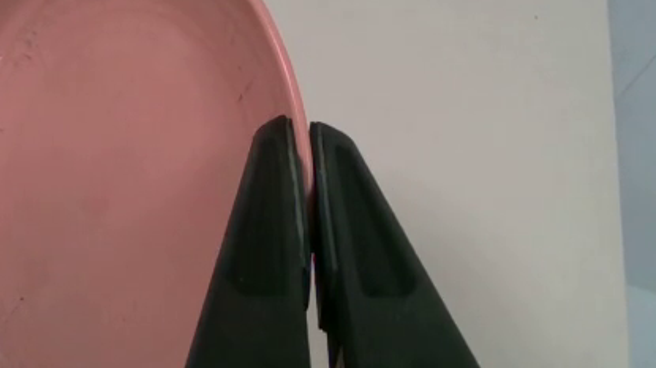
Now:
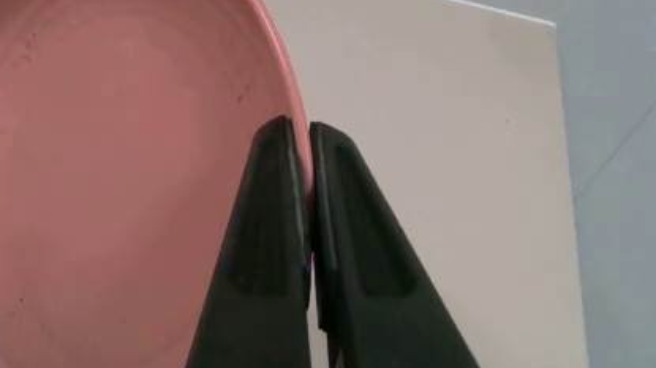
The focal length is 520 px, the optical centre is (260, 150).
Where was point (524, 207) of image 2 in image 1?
[556, 118]
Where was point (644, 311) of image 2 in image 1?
out of view
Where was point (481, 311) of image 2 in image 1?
[503, 244]
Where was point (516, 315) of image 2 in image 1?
[544, 245]
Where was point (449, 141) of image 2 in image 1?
[469, 45]
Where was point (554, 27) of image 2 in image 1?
out of view
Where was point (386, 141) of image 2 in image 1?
[394, 50]
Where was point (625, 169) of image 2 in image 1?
out of view
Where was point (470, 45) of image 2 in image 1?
out of view
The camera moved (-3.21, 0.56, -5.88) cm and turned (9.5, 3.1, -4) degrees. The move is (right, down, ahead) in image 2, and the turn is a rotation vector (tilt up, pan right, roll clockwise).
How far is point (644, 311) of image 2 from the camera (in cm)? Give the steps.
Match in image 1: out of view, so can't triangulate
Estimated depth ~ 93.6 cm
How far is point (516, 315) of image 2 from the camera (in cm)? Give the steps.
Match in image 1: (544, 245)
Lens distortion: small
Without the rotation = (544, 245) rotated by (-9.5, -3.1, 4) degrees = (511, 353)
Disparity in y = 353 - 315 = 38 px
Pixels from centre = 353 - 150 = 203 px
Depth = (focal length * move down - pixels from centre * move ahead) / disparity = (520 * 0.56 - 203 * (-5.88)) / 38 = (291.2 - (-1193.64)) / 38 = 1484.84 / 38 = 39.1 cm
